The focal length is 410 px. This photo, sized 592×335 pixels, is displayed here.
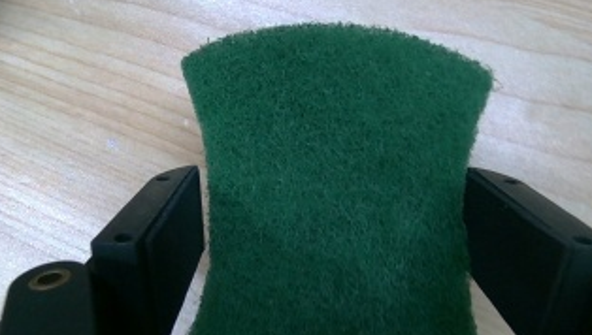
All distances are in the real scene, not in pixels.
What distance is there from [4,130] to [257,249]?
0.304ft

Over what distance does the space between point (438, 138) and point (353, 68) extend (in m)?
0.023

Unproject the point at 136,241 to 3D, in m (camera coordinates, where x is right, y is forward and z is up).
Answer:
(-0.026, 0.066, -0.012)

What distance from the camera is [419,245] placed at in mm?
82

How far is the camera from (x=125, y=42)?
125mm

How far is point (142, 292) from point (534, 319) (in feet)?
0.222

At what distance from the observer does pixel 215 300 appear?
8.3 cm

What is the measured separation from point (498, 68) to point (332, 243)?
0.285 ft

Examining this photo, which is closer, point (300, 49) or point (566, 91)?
point (300, 49)

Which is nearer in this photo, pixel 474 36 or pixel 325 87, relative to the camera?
pixel 325 87

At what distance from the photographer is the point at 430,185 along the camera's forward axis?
0.279ft

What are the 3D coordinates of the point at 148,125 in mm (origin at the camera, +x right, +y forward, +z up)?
(-44, 123, 13)

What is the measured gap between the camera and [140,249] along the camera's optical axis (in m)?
0.066

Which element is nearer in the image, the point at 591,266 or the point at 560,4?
the point at 591,266

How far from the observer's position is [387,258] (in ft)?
0.265

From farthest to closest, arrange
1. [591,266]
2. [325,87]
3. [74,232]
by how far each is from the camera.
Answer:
[74,232] > [325,87] > [591,266]

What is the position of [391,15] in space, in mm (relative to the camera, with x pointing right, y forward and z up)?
(30, 129, 47)

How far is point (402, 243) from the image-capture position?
0.269 feet

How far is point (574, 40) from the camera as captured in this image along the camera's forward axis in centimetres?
13.0

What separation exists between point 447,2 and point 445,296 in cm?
9.3

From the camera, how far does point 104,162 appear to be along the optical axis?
122 millimetres

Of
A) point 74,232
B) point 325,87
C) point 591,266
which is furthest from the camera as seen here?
point 74,232

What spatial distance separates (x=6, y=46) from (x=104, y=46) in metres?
0.029
